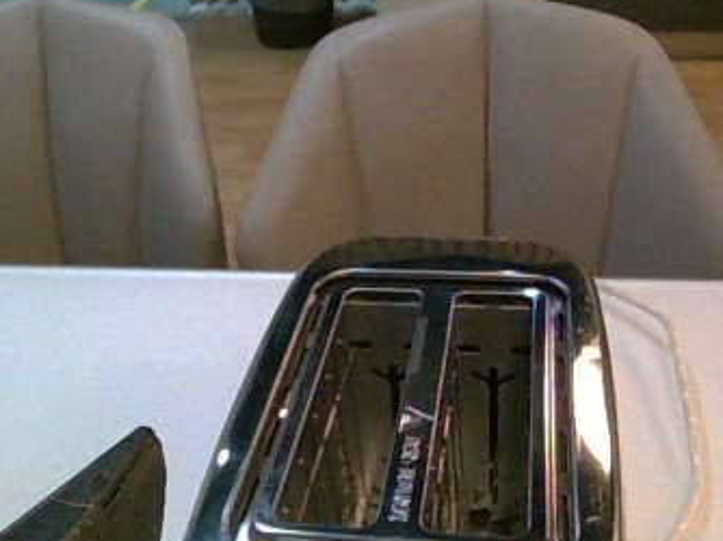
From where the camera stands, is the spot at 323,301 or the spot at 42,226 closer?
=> The spot at 323,301 is the nearer one.
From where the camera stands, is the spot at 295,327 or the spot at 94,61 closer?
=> The spot at 295,327 is the nearer one.
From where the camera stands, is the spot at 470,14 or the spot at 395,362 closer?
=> The spot at 395,362 is the nearer one.
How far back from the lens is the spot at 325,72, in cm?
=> Approximately 87.4 cm.
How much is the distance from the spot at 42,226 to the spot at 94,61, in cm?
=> It's about 20.4 cm.
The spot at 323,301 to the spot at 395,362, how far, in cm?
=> Looks like 4.7 cm.
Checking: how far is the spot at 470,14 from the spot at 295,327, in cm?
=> Approximately 57.2 cm.
